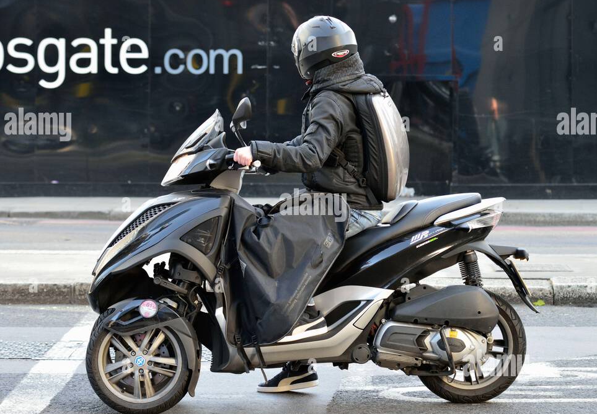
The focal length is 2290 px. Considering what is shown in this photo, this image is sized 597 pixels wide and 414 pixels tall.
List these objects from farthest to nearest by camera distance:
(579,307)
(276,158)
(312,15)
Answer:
(312,15)
(579,307)
(276,158)

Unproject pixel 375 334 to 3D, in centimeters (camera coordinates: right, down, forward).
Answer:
(38, 62, 1113)

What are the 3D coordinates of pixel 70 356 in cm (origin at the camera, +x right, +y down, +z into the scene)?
(-136, 89, 1369)

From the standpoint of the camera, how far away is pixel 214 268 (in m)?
10.9

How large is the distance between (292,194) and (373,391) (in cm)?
140

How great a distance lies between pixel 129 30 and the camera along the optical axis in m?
34.3

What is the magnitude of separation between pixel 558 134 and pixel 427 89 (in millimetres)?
2098

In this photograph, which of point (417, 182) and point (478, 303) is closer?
point (478, 303)

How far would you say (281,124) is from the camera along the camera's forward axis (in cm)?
3443

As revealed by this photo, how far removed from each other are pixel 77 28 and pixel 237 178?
23538mm

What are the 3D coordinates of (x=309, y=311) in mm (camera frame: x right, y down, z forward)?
(54, 502, 11026)

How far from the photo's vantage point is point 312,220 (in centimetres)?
1084

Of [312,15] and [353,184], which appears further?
[312,15]

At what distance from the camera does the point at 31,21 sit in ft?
113

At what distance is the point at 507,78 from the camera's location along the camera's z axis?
34.4 m

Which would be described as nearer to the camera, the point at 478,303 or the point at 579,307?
the point at 478,303

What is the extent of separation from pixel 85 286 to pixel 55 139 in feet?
56.9

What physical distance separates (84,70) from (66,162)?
145 cm

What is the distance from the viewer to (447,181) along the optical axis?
114ft

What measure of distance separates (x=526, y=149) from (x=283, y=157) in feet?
79.9

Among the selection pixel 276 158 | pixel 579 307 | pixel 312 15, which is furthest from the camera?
pixel 312 15

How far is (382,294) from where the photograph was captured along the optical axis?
11.1m

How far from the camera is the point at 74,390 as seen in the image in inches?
474
